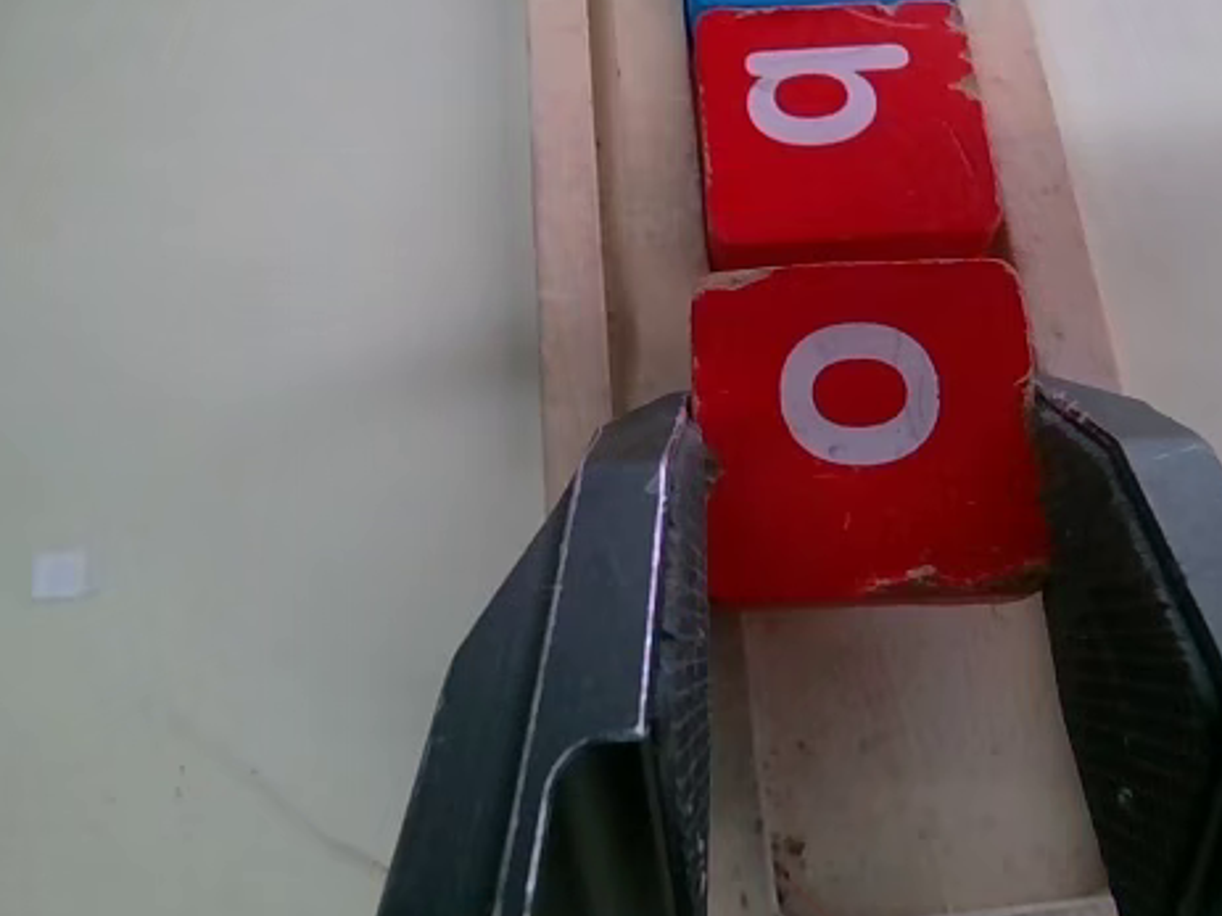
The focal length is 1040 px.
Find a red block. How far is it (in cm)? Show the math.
Pixel: (859, 389)
Edge pixels: (853, 266), (881, 603)
Size in pixels = √((881 - 853)² + (603 - 266)²) = 338 px
Real size ≈ 3.1 cm
Distance = focal length · real size / size in pixels = 1040 · 3.1 / 338 = 9.5 cm
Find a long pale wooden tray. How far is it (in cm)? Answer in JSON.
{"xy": [898, 809], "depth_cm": 9.4}
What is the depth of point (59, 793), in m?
0.095
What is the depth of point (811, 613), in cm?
10.1
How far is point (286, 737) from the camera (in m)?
0.097
